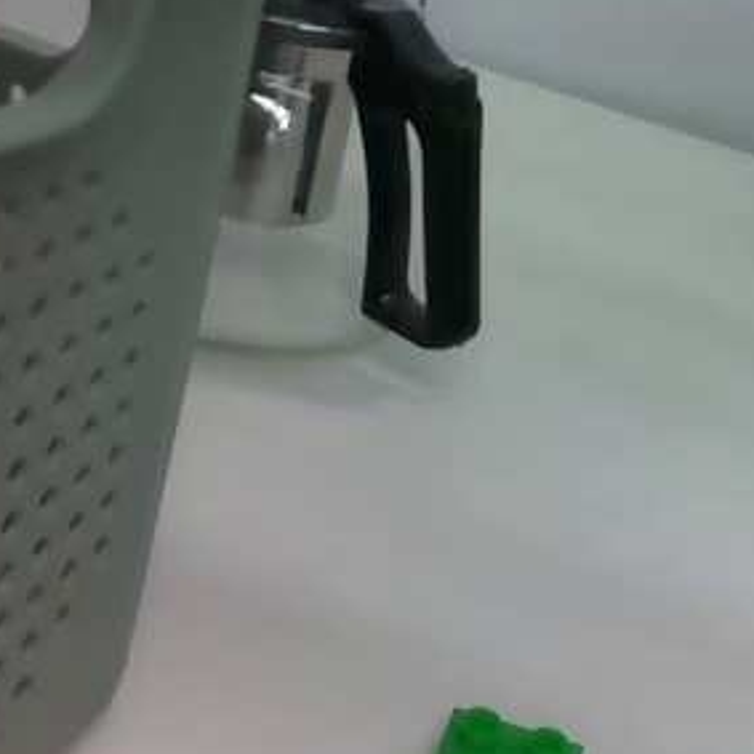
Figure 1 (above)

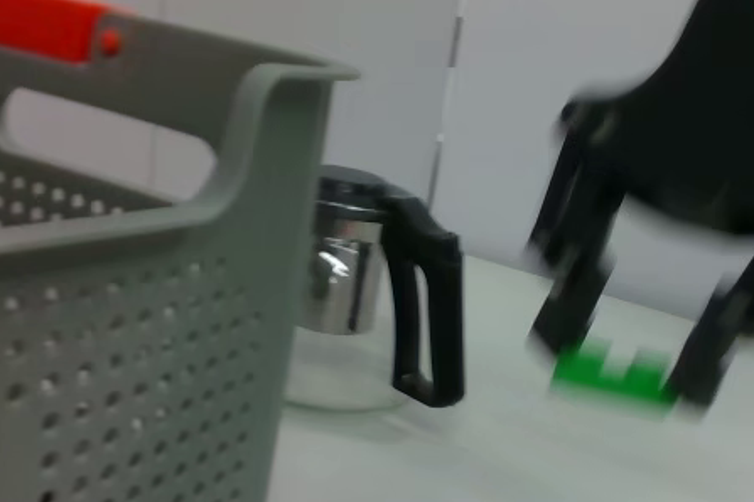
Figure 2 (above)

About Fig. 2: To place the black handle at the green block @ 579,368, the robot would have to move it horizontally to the right in the image.
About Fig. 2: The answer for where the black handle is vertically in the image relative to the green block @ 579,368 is up.
